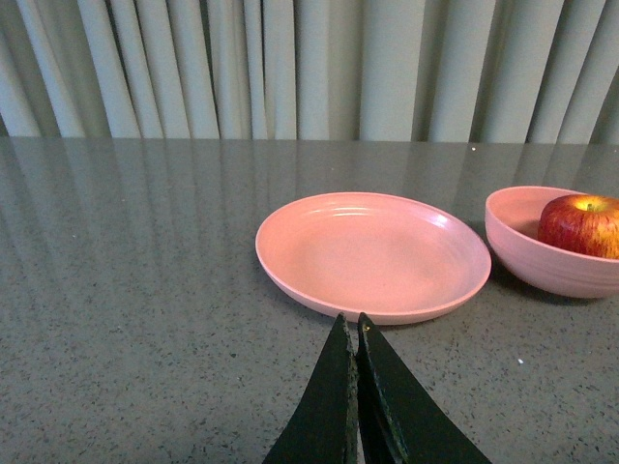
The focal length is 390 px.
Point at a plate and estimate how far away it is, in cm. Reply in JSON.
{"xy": [392, 258], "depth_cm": 35.2}
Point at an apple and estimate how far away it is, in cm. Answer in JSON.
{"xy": [578, 222], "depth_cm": 29.8}
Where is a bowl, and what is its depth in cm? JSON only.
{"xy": [559, 271], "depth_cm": 27.5}
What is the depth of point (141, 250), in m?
0.368
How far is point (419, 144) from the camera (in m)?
0.715
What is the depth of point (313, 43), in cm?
63.5
